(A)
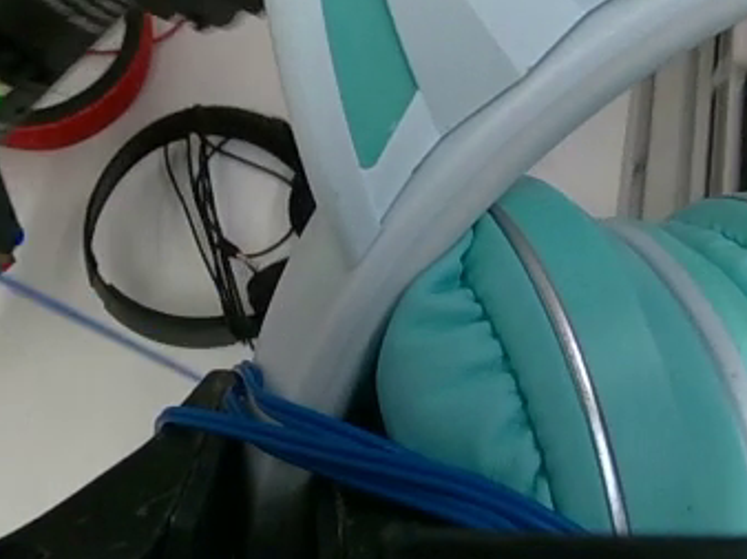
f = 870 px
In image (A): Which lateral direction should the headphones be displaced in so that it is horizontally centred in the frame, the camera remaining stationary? right
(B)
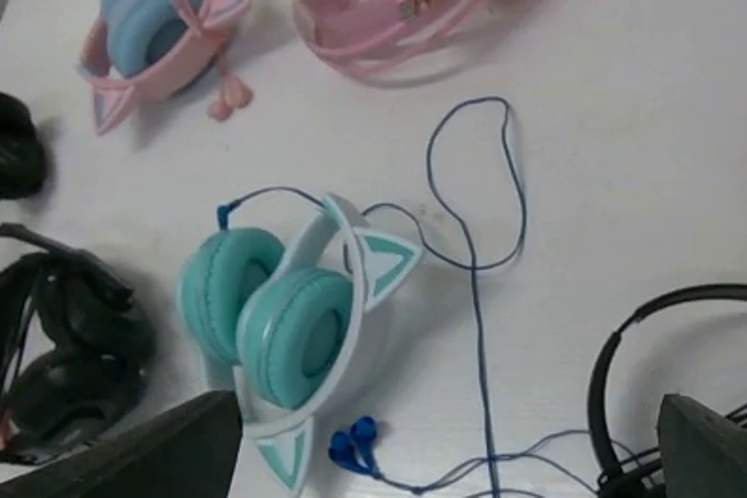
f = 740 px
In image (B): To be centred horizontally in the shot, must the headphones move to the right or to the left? right
